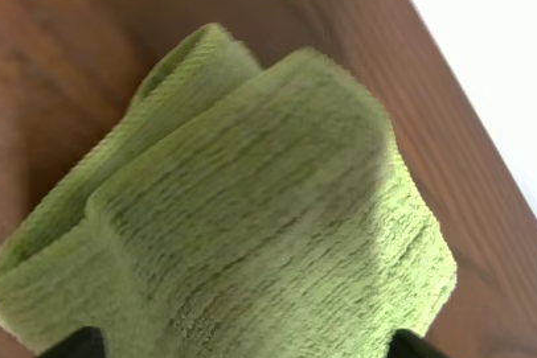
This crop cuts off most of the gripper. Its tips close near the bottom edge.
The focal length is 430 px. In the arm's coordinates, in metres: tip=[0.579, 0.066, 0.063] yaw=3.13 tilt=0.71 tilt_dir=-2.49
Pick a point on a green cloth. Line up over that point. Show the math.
Green cloth: at (230, 241)
Where the gripper would land: (175, 312)
Gap right in the image ≈ 0.016 m
Gap up in the image ≈ 0.020 m
Image right, in the arm's axes = (cos(yaw), sin(yaw)) = (cos(3.13), sin(3.13)) = (-1.000, 0.012)
Image up, in the arm's axes = (-sin(yaw), cos(yaw)) = (-0.012, -1.000)
Move = gap right * image right + gap up * image up = 0.016 * (-1.000, 0.012) + 0.020 * (-0.012, -1.000) = (-0.016, -0.020) m
New position = tip + move = (0.579, 0.066) + (-0.016, -0.020) = (0.563, 0.046) m
Length of the move = sqrt((-0.016)^2 + (-0.020)^2) = 0.026 m
Lined up to begin with (within 0.02 m)? 0.026 >= 0.02, so no
